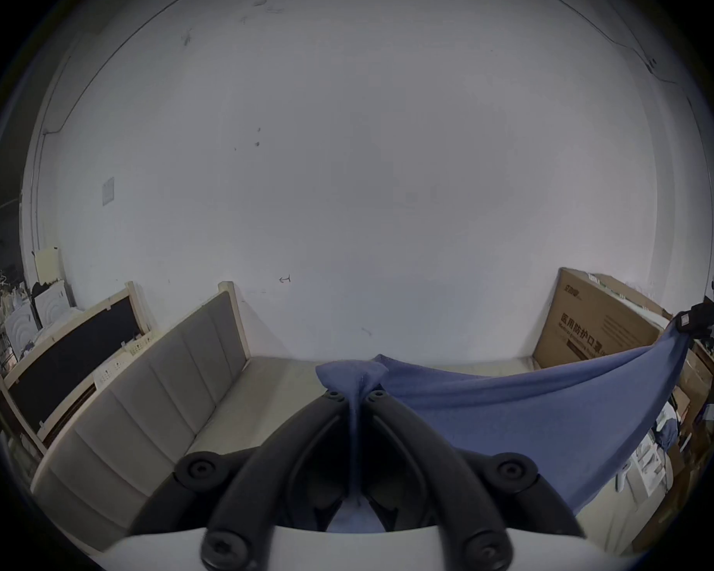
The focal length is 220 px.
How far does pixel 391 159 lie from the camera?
67.2 cm

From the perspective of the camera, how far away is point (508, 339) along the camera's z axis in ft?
2.921

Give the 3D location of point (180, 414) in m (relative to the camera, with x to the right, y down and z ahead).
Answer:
(-0.561, 0.409, 0.468)

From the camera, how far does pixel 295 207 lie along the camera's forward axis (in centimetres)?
74.8

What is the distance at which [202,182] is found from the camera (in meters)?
0.713

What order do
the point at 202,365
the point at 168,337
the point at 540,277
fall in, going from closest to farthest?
1. the point at 168,337
2. the point at 202,365
3. the point at 540,277

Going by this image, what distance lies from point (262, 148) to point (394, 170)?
1.632 ft

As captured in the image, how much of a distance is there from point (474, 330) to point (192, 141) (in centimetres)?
151.3

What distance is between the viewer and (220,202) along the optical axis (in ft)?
2.444

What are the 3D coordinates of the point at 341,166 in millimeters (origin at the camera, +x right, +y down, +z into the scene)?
(-53, -413, 690)

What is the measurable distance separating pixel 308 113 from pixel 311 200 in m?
0.335

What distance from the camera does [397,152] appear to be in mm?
662

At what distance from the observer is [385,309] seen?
2.858 feet

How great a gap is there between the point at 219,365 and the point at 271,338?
281mm

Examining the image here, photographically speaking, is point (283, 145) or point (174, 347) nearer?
point (174, 347)

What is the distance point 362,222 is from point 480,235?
452 millimetres

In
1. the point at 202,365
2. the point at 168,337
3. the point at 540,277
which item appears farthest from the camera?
the point at 540,277

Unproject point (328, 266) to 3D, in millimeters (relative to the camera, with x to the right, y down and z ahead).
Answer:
(-108, -72, 822)

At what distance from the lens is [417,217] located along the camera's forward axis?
74.0 cm

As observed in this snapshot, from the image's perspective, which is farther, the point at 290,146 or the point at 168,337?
the point at 290,146

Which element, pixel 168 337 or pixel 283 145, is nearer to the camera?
pixel 168 337

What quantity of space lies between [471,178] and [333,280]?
0.651 meters

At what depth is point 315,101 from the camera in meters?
0.600
